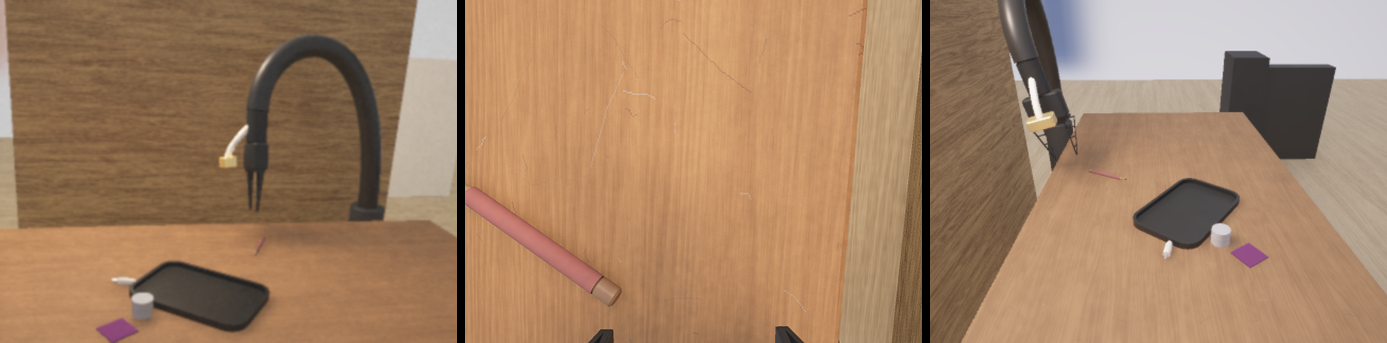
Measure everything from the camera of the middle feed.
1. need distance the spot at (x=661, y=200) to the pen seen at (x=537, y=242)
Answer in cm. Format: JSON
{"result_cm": 6.1}
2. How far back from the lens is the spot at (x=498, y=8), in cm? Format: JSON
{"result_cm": 16.7}
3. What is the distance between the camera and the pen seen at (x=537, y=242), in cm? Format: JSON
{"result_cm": 16.4}
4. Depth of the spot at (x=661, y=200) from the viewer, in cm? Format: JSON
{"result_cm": 15.7}
